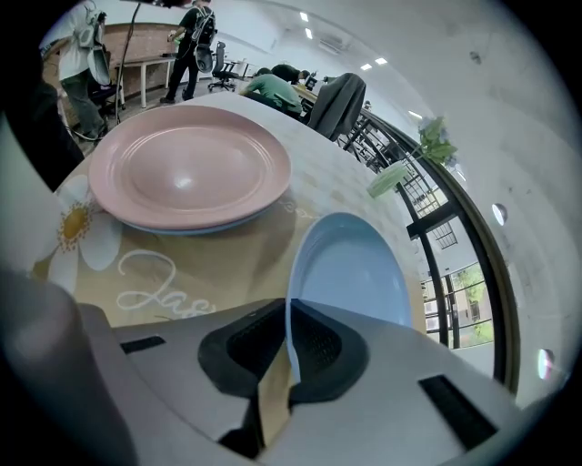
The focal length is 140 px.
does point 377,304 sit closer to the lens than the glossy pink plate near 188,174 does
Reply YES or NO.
NO
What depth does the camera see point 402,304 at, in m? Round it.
about 0.17 meters
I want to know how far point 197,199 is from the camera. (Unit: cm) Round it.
about 13 centimeters
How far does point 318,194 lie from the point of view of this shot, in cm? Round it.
about 25 centimeters
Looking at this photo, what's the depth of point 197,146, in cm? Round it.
about 16 centimeters
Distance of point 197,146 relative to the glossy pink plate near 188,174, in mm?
about 62 millimeters
